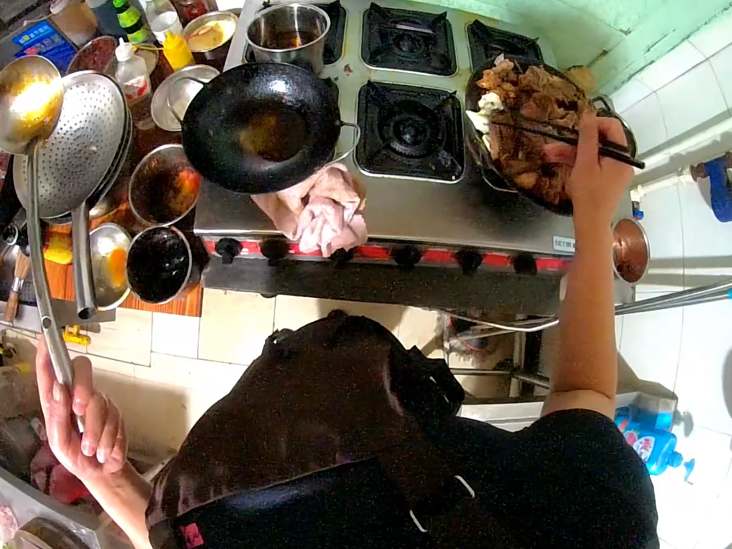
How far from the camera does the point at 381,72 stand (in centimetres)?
54.3

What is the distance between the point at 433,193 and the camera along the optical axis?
1.786 ft

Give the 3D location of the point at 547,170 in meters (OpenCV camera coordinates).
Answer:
(0.261, -0.152, 0.440)

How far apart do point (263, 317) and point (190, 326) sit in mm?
340

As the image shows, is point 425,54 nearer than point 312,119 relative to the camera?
No

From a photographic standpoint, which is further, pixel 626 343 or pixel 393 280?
pixel 626 343

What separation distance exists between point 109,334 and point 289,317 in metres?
0.881

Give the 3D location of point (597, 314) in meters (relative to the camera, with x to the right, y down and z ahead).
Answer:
(0.244, 0.039, 0.307)

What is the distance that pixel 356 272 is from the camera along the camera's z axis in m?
0.593

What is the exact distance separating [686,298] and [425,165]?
77.0cm

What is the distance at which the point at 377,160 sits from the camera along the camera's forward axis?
53.6 cm

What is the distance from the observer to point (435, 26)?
0.561 meters

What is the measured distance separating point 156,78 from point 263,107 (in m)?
0.470

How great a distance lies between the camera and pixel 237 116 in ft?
1.521

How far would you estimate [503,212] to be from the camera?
1.798 ft

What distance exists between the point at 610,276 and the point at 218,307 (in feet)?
4.431

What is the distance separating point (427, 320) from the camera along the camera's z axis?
54.63 inches

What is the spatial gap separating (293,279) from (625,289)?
2.544 feet

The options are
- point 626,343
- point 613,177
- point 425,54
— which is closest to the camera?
point 613,177

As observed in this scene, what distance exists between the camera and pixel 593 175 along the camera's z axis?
272mm

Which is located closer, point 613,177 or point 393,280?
point 613,177

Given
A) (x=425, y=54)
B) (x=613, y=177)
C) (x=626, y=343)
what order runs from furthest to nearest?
(x=626, y=343)
(x=425, y=54)
(x=613, y=177)

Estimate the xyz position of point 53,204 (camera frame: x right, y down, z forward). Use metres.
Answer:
(-0.563, -0.135, 0.430)
